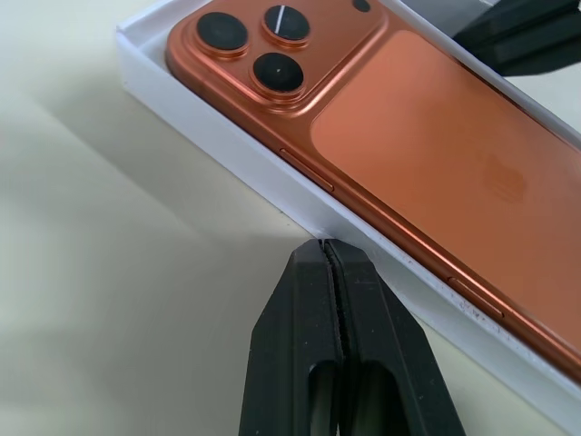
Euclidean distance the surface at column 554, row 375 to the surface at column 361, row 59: 0.096 meters.
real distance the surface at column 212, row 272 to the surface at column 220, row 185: 0.026 meters.
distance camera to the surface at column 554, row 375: 0.085 meters.
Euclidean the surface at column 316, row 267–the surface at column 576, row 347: 0.067 meters.
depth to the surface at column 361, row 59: 0.103 meters.
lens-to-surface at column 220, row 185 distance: 0.105 meters.
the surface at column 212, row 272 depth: 0.096 meters.
